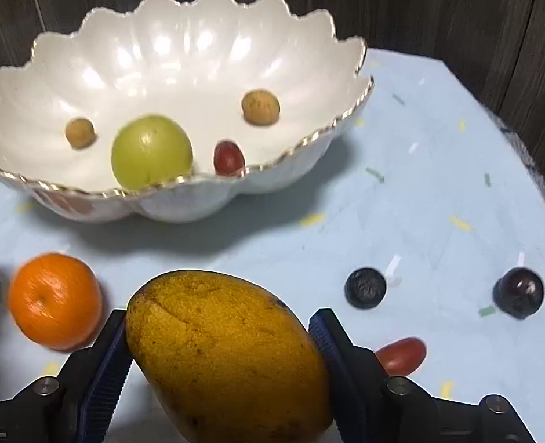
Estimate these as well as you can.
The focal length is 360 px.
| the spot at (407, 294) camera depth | 17.8 cm |
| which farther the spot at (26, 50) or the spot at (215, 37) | The spot at (26, 50) |
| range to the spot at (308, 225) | 20.7 cm |
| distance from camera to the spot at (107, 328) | 9.7 cm |
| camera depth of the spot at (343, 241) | 20.0 cm |
